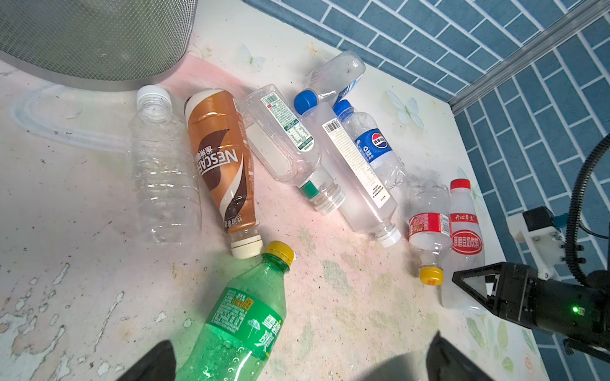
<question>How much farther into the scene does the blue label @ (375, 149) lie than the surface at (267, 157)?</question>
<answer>About 7 cm.</answer>
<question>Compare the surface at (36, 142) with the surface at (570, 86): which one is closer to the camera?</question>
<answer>The surface at (36, 142).</answer>
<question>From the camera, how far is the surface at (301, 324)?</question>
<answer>About 29 cm.</answer>
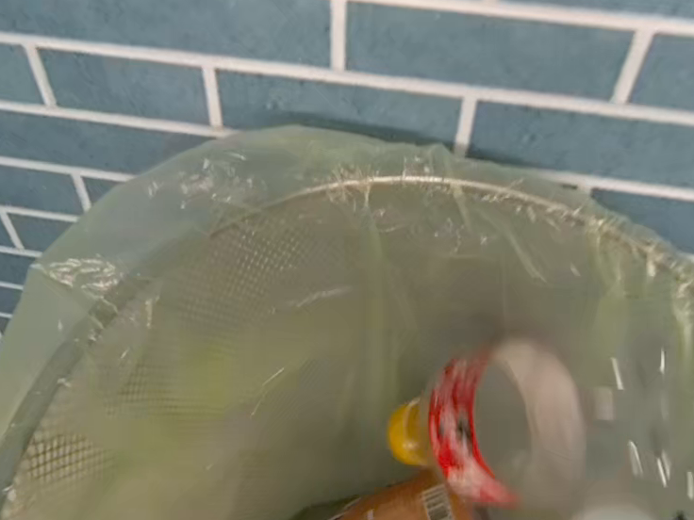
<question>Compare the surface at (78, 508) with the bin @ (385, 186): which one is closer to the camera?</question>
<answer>The surface at (78, 508).</answer>
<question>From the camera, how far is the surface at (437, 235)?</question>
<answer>About 27 cm.</answer>
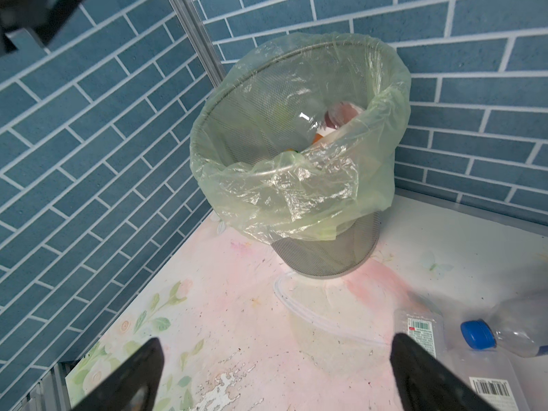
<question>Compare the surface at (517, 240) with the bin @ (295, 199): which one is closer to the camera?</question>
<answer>The bin @ (295, 199).</answer>
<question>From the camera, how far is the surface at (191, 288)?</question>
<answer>About 53 cm.</answer>
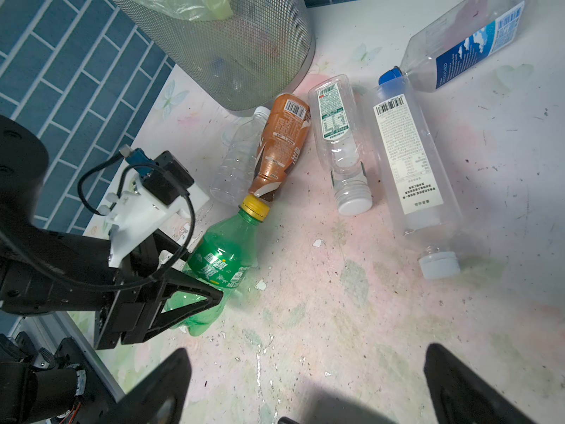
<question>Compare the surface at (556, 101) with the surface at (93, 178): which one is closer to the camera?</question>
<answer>The surface at (556, 101).</answer>
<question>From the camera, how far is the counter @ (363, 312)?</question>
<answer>About 25 cm.</answer>
